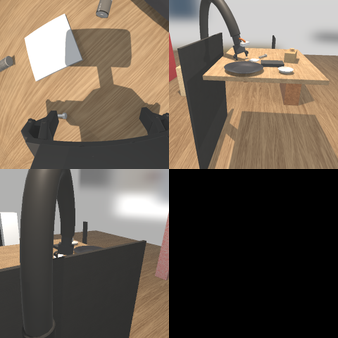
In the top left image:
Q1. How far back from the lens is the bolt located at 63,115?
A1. Roughly 12 centimetres.

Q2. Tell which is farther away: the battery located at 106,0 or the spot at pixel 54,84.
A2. That would be the spot at pixel 54,84.

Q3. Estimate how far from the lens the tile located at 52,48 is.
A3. The depth is 12 centimetres.

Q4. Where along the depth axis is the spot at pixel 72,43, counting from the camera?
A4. Around 11 centimetres.

